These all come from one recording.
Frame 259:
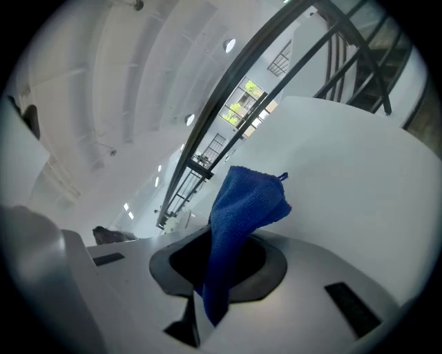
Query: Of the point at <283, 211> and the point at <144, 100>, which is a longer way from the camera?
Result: The point at <144, 100>.
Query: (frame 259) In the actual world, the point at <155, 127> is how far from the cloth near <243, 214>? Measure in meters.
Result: 5.84 m.
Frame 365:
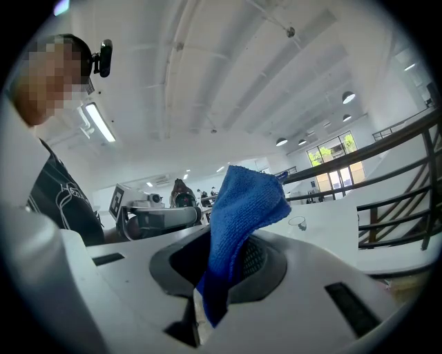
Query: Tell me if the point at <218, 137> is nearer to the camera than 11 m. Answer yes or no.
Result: Yes.
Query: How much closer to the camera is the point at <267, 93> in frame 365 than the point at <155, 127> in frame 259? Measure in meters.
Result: 0.98 m.
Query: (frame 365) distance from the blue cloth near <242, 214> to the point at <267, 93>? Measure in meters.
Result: 4.97 m.
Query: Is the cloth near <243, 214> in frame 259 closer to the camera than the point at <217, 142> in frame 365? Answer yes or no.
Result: Yes.
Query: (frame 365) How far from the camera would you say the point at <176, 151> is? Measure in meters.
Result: 4.12 m.
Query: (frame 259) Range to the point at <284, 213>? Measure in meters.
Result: 0.08 m.
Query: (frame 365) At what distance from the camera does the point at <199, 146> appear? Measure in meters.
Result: 4.52 m.
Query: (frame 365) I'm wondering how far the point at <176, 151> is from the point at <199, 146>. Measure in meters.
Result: 1.02 m.
